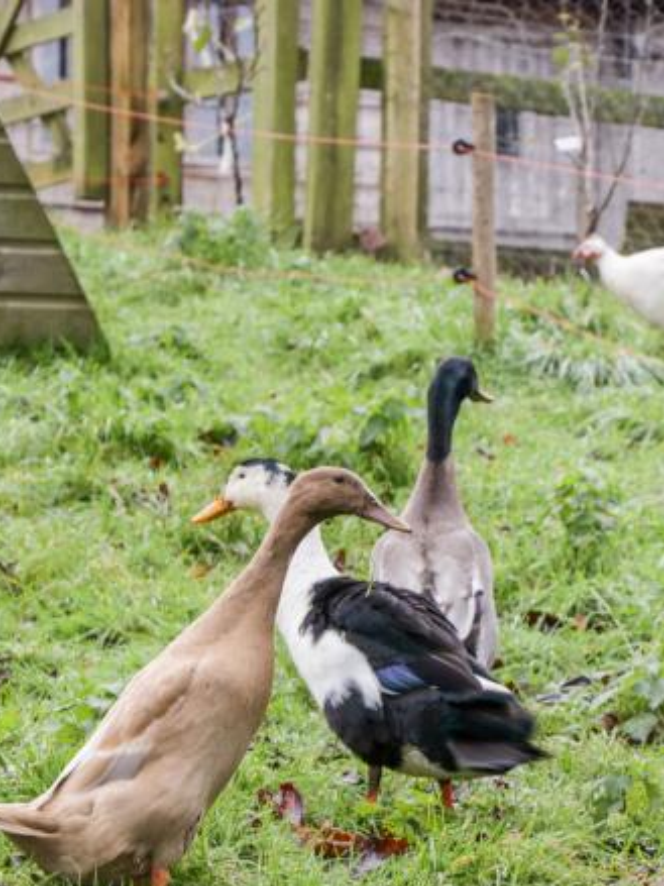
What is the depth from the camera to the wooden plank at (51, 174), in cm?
1269.5
